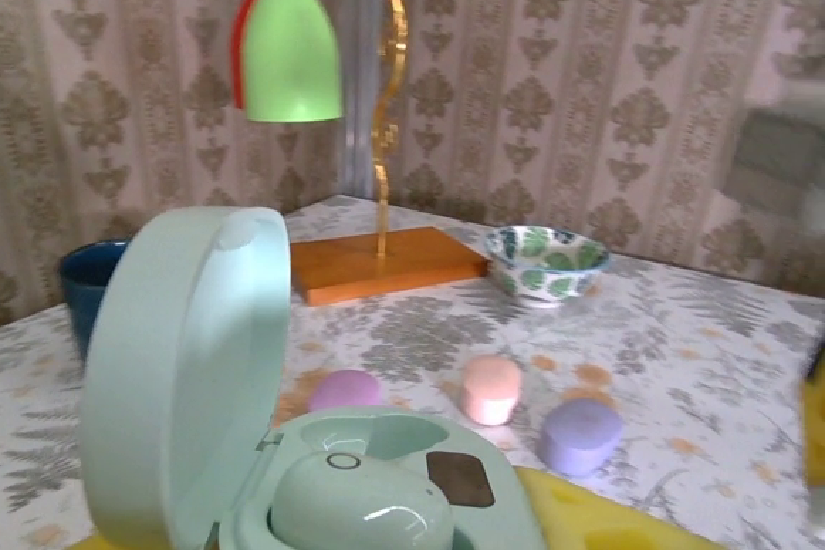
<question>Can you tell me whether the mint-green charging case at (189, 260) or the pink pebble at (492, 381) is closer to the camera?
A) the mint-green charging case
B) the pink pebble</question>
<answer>A</answer>
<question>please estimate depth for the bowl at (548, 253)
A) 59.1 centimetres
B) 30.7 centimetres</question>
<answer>A</answer>
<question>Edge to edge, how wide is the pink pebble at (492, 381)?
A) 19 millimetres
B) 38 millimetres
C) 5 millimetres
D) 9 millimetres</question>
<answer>B</answer>
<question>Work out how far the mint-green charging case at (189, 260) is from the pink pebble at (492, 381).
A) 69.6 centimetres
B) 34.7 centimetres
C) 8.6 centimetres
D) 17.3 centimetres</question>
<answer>B</answer>
